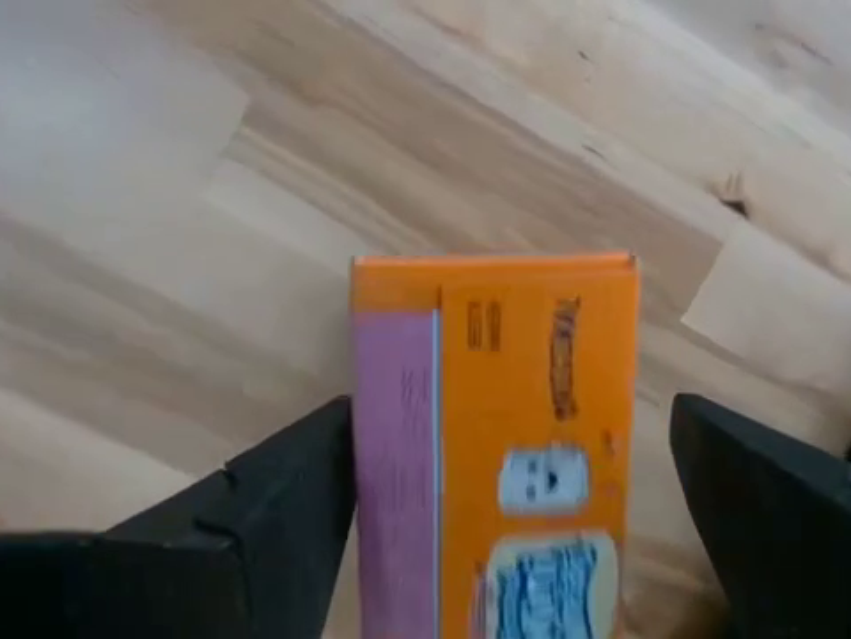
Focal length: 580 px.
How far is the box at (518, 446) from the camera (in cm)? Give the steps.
True size ≈ 4.2 cm
Opposite edges: (355, 449), (628, 445)
Apparent size = √((628 - 355)² + (449 - 445)²) = 273 px
Depth = focal length · true size / apparent size = 580 · 4.2 / 273 = 8.9 cm
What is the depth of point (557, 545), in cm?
9.1
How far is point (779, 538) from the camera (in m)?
0.074
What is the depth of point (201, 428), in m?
0.206
